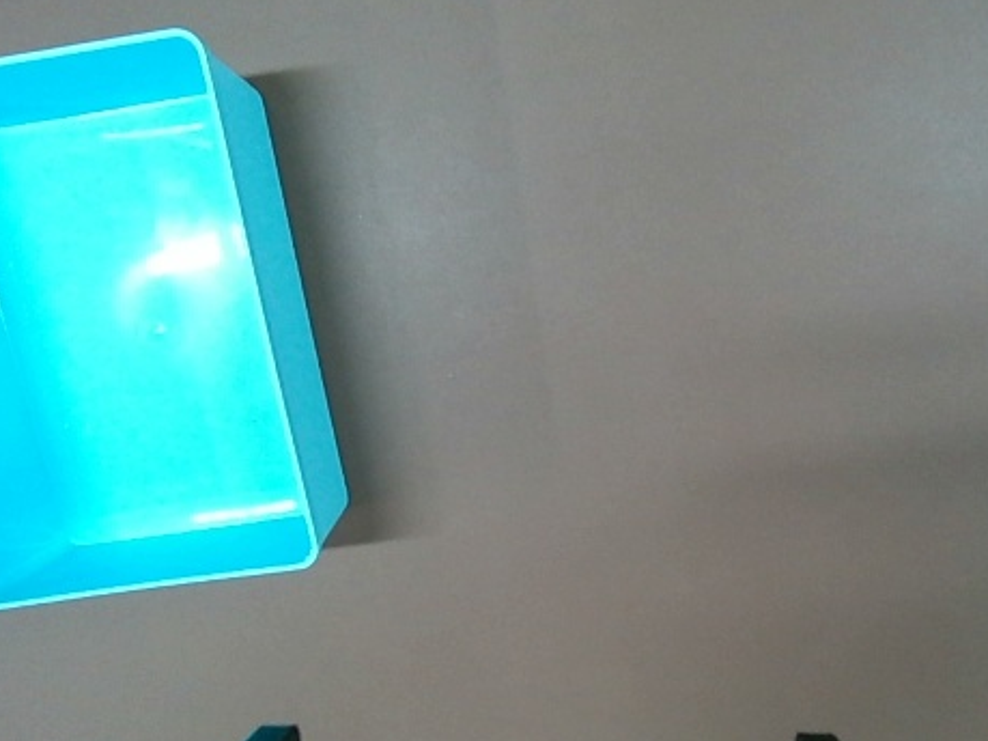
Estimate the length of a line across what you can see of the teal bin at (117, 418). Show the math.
Actual span ≈ 33.0 cm
Opposite edges: (59, 50), (146, 586)
Span in pixels = sqrt((146 - 59)^2 + (586 - 50)^2) = 543 px
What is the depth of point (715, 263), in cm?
58.1
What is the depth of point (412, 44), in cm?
54.8
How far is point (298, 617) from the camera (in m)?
0.649
